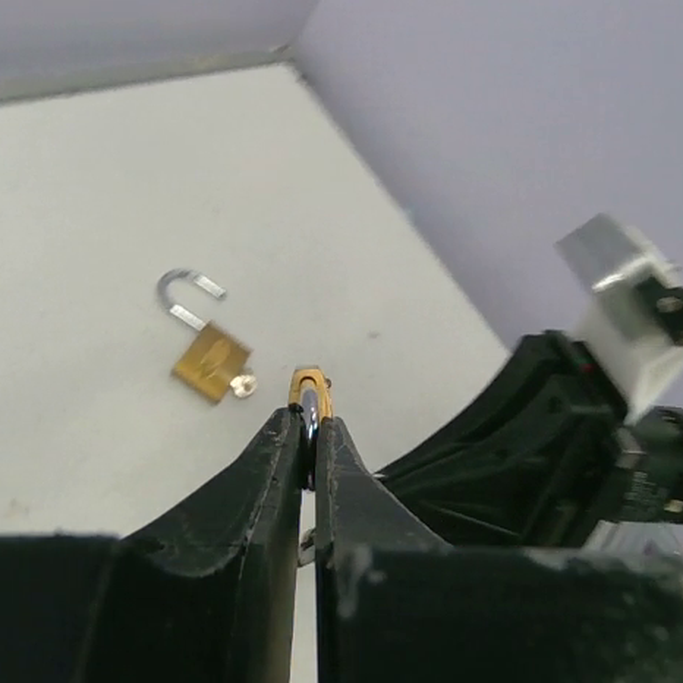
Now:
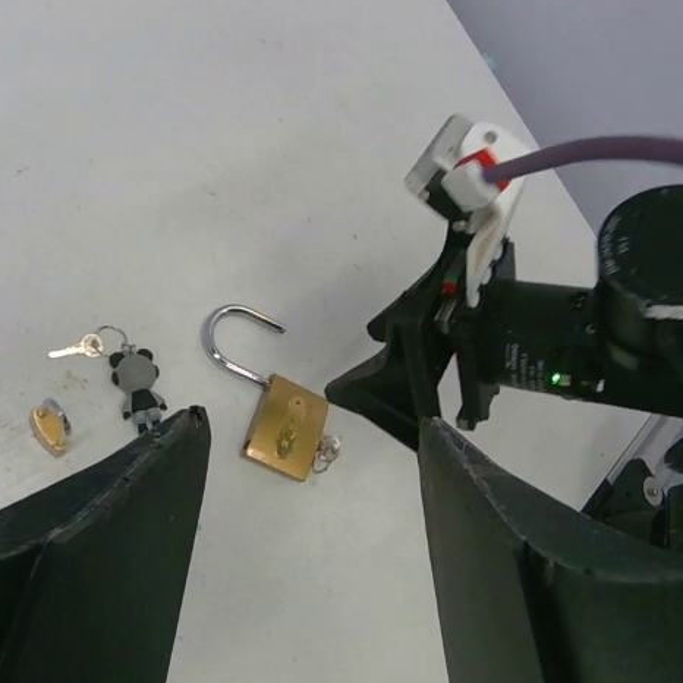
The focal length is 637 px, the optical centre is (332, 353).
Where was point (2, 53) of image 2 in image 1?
out of view
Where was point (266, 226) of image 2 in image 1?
hidden
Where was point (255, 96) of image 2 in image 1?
[193, 253]
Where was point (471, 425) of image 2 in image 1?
moved
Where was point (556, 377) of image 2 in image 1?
moved
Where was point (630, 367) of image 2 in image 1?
moved
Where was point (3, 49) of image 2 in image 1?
out of view
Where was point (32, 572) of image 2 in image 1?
on the gripper
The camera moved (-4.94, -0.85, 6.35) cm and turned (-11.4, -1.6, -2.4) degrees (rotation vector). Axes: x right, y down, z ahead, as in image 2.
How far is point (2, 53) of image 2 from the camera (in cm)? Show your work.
In image 1: out of view, so can't triangulate
Estimated depth ~ 45.1 cm
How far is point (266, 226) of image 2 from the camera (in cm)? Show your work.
In image 1: hidden, so can't triangulate
Estimated depth ~ 52.1 cm
